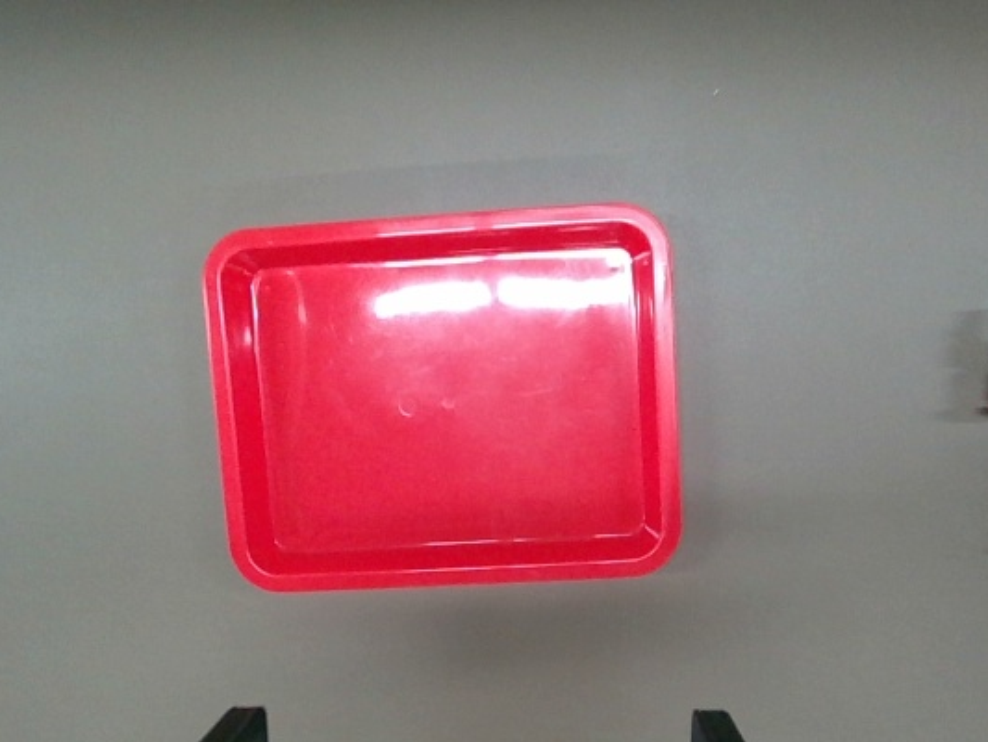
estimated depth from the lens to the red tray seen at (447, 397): 54.0 centimetres
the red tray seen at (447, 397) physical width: 33.0 centimetres
